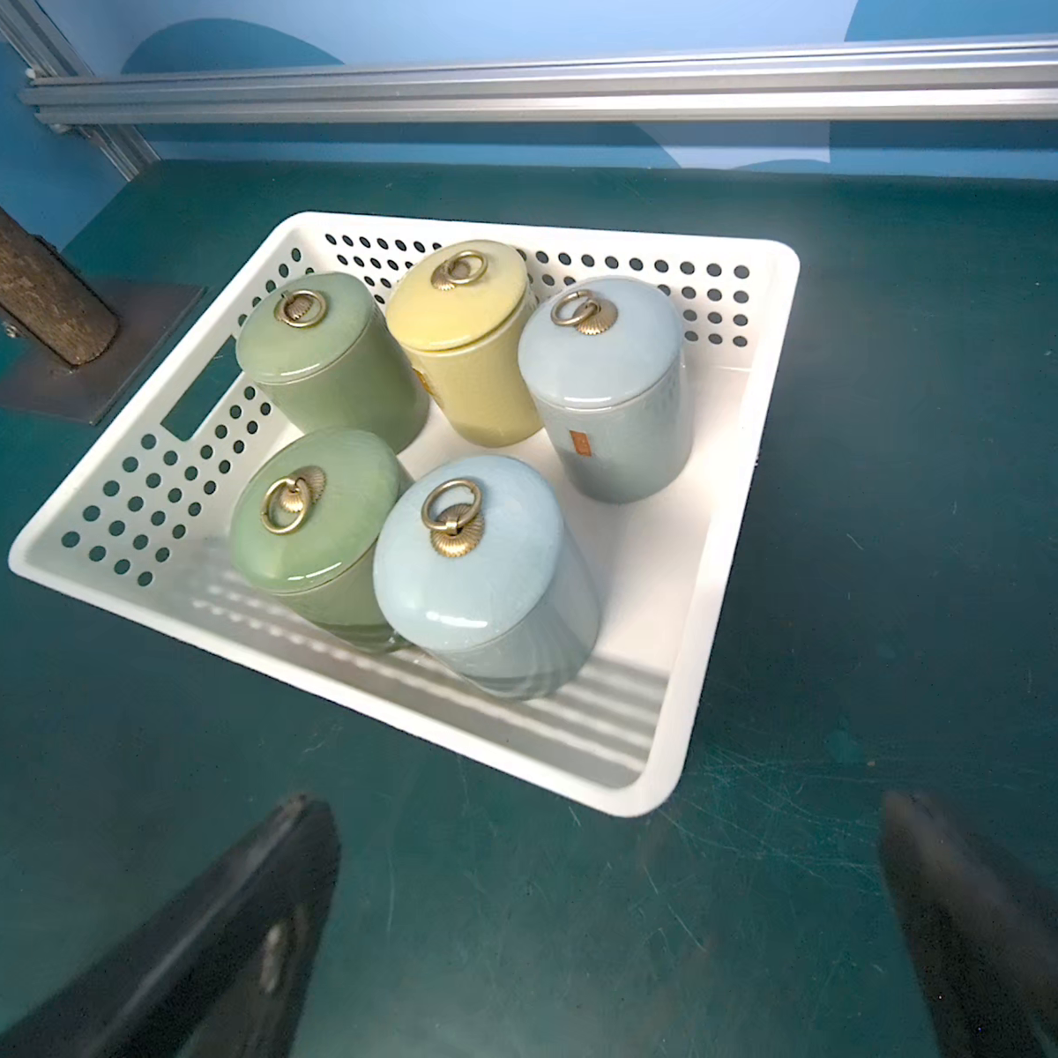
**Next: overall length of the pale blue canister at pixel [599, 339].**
4.3 inches.

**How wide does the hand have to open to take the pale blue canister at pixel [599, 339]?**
2.8 inches.

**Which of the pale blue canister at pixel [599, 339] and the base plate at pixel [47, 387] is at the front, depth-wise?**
The pale blue canister.

